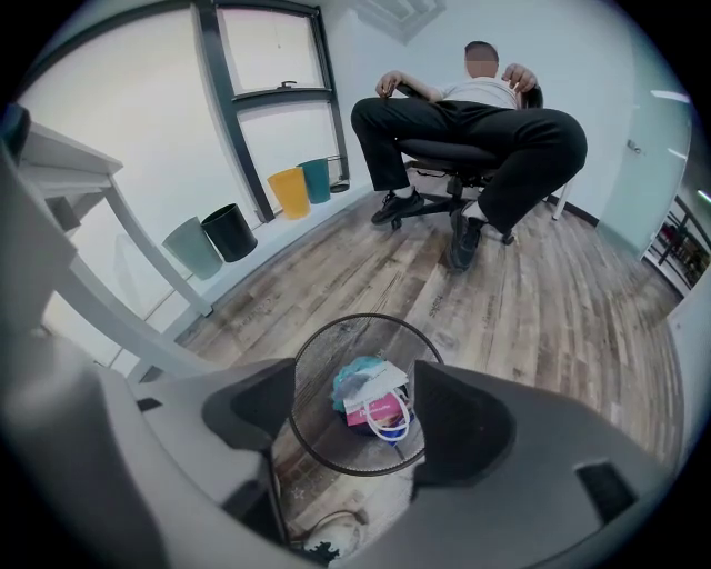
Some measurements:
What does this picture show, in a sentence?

A wide-angle gripper view of a room with a wood-look floor, a mesh bin holding some trash, several colored containers by the window and a seated person.

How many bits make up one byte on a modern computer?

Eight bits

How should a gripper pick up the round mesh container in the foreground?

Grip it gently by the rim and keep it upright so its contents don't spill.

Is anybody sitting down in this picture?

Yes, a person is seated on a chair with wheels.

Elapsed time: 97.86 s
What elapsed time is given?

97.86 s

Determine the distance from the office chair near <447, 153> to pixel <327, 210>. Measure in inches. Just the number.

32.9

